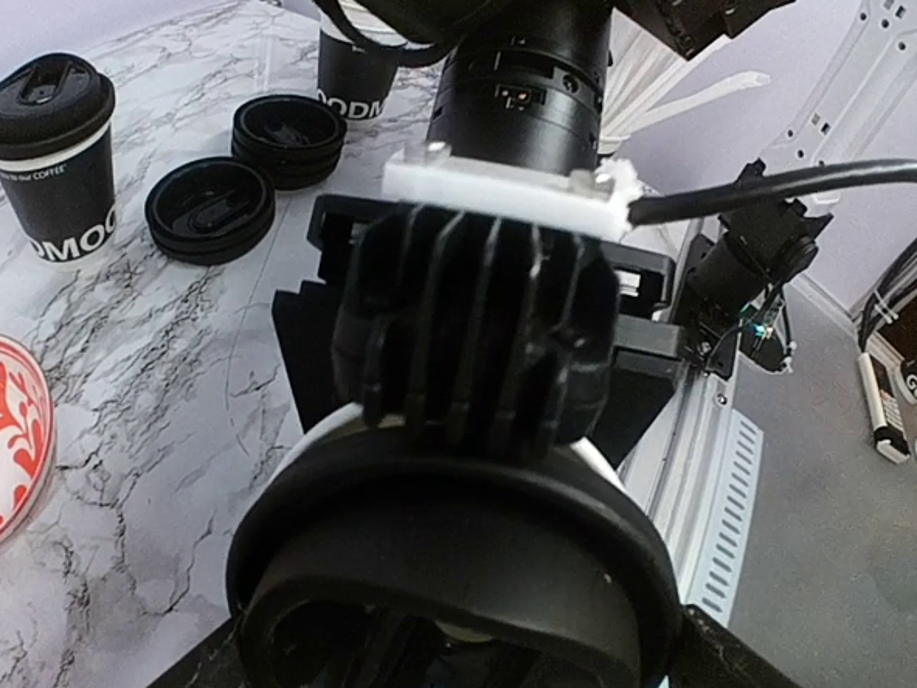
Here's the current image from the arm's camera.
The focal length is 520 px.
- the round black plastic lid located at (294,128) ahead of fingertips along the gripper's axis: 0.36 meters
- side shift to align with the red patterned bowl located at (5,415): 0.24 meters to the left
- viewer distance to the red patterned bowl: 0.20 meters
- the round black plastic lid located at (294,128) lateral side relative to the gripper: Left
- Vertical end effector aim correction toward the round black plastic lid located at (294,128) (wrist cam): Up
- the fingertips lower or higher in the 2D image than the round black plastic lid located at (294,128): Lower
